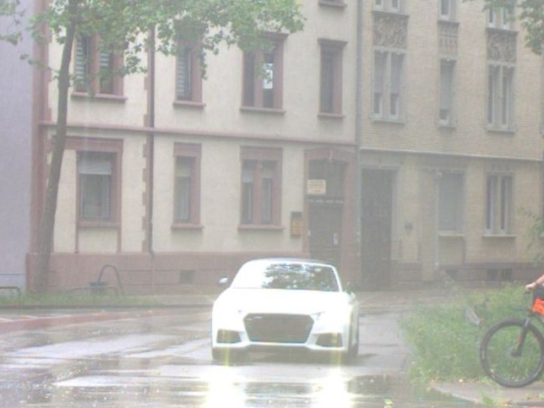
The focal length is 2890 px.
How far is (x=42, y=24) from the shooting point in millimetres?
72294

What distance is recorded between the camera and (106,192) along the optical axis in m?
74.8

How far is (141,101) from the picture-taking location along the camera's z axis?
75968mm

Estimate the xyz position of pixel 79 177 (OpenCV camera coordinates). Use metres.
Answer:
(-4.49, -0.60, 67.62)

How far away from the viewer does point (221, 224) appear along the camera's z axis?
79585mm

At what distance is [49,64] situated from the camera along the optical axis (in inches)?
2863

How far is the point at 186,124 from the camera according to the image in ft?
256

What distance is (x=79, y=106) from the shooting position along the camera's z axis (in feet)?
241

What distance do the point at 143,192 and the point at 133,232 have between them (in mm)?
1192

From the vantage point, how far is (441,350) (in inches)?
1295

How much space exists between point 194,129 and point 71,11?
6.52 m

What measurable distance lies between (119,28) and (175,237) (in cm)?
1381

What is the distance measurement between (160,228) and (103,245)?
264 cm

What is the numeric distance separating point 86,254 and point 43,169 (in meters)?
2.76

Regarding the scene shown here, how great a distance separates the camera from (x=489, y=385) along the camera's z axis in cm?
2781

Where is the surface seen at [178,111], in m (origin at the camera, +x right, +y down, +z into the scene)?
(-2.51, -2.45, 77.60)

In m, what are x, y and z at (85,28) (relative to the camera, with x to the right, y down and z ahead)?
(-4.48, -4.19, 69.63)

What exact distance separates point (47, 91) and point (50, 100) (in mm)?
225
